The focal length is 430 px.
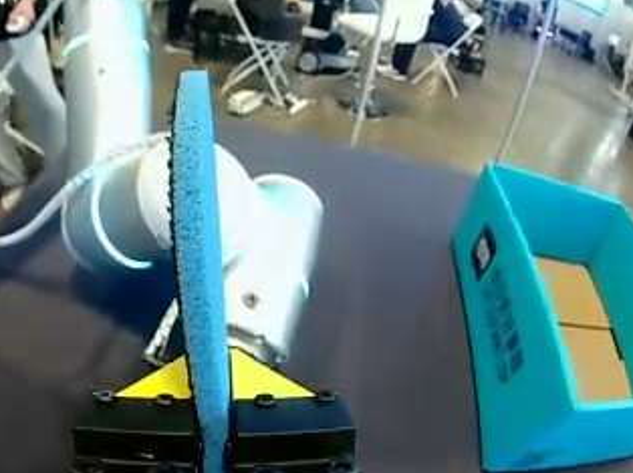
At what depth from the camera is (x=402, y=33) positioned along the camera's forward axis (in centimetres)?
242.3

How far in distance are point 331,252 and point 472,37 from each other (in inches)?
165.64

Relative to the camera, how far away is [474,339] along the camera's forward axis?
48.8 centimetres

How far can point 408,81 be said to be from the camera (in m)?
3.570

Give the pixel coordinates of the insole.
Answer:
[192,286]

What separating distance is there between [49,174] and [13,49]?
93.8 centimetres

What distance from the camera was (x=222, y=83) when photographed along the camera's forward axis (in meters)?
2.767

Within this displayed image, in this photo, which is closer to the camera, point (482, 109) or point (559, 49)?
point (482, 109)

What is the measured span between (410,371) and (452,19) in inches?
136.04

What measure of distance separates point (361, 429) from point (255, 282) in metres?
0.186

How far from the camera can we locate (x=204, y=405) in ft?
0.274

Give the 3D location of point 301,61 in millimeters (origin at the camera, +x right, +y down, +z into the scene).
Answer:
(-78, -1361, 3130)

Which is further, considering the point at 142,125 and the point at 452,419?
the point at 452,419

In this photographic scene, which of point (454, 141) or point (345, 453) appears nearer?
point (345, 453)

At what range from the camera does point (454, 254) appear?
61.2 centimetres

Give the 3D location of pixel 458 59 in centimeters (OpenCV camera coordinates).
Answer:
(161.4, -182.2, 412.2)

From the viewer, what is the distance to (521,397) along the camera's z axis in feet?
1.174

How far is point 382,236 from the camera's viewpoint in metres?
0.620
